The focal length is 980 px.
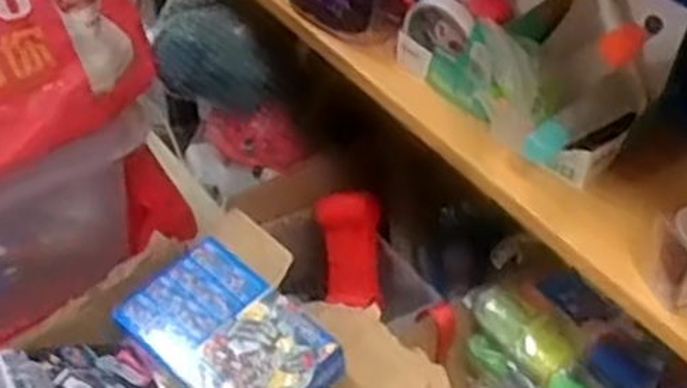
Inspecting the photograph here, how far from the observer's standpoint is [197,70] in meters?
1.043

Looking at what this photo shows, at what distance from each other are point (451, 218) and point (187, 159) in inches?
12.21

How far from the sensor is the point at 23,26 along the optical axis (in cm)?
68.5

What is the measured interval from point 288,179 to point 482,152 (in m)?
0.319

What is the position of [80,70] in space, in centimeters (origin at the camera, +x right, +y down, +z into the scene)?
(-18.5, -8.7, 71.0)

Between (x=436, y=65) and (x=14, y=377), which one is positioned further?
(x=436, y=65)

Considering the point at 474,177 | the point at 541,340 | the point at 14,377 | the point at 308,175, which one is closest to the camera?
the point at 14,377

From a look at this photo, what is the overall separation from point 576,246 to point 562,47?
0.162 meters

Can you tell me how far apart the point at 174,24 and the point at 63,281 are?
28.7 cm

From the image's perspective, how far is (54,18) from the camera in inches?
27.12

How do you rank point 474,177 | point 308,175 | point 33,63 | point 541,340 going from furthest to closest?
1. point 308,175
2. point 541,340
3. point 474,177
4. point 33,63

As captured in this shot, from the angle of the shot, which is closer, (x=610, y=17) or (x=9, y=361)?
(x=9, y=361)

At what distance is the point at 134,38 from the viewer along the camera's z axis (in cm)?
75.5

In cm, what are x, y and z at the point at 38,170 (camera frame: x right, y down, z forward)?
(-22.2, -1.7, 73.6)

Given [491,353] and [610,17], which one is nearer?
[610,17]

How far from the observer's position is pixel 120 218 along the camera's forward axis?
861 millimetres

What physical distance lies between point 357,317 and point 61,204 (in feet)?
0.831

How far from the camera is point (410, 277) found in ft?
3.400

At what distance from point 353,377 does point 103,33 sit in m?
0.306

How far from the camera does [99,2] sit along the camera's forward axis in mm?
708

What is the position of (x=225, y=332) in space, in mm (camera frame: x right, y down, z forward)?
(-83, 98, 704)

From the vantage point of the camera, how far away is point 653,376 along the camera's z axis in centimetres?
81.7

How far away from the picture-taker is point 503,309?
3.031 feet
